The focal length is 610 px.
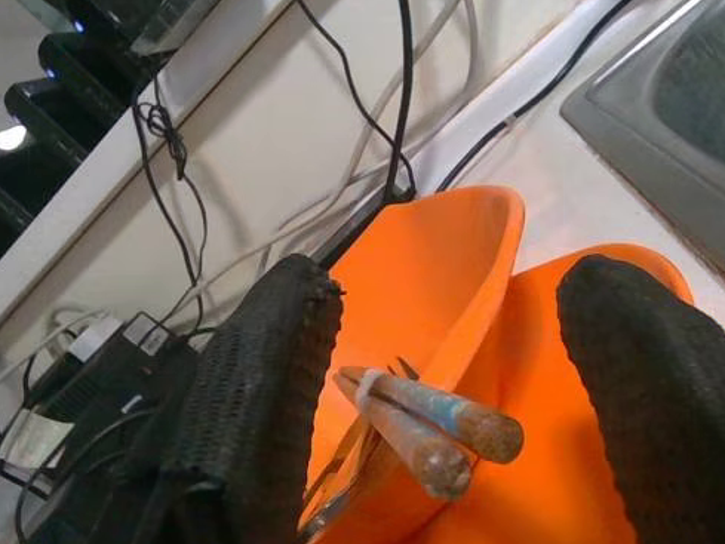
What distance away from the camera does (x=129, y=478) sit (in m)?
0.064

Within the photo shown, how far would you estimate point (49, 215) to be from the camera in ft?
1.974

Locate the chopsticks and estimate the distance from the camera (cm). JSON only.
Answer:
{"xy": [420, 430], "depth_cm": 11.1}

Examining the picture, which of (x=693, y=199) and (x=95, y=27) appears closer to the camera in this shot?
(x=693, y=199)

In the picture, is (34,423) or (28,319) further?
(28,319)

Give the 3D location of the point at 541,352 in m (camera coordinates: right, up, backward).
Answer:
(0.067, -0.030, -0.221)

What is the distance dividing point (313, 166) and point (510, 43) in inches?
8.19

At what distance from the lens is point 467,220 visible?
24.6 centimetres

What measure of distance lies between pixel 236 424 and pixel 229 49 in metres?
0.491

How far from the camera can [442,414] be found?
10.4 cm

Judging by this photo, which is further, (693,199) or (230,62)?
(230,62)

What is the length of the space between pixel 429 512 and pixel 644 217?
0.500 ft

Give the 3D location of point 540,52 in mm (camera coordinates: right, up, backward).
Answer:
(152, 188, -494)

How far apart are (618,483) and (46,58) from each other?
66.1 cm

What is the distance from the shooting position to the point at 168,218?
1.913 ft

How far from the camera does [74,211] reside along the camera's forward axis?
23.42 inches

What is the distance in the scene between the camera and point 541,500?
17.2 cm

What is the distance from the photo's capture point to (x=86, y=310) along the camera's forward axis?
0.680 m
